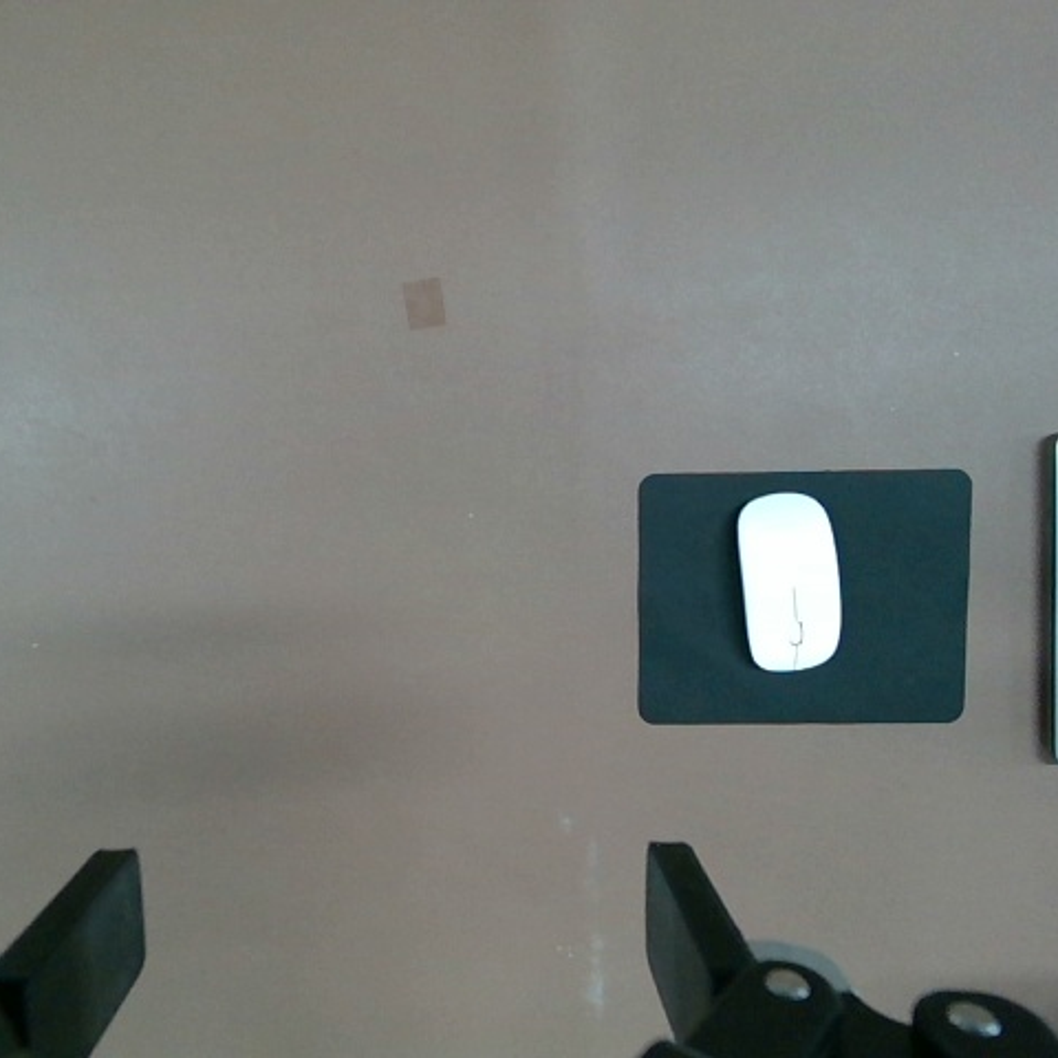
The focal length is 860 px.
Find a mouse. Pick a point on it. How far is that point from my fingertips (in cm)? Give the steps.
Where the fingertips would meet: at (398, 861), depth: about 16.4 cm
Mouse: at (790, 574), depth: about 52.6 cm
Forward = object depth - fingertip depth = 52.6 - 16.4 = 36.2 cm
Right of the fingertips: about 21.9 cm
Down from the fingertips: about -4.0 cm
Straight-line distance = sqrt(forward^2 + right^2 + down^2) = sqrt(36.2^2 + 21.9^2 + (-4.0)^2) = 42.5 cm
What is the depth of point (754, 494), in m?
0.54
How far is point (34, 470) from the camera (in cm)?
56.5
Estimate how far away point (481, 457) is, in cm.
54.8
